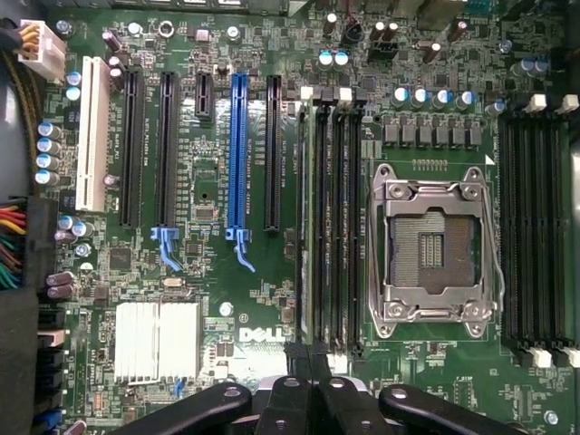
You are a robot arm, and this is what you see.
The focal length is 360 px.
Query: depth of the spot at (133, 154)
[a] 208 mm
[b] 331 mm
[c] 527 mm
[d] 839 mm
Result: a
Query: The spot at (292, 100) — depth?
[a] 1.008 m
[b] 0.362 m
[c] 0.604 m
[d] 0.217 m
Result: d
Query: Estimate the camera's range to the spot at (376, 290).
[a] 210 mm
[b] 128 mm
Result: a
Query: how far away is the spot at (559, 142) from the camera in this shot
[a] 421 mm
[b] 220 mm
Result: b
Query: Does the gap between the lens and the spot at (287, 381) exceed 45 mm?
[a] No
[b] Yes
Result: b
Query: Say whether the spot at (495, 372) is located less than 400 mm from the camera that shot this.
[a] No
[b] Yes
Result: b
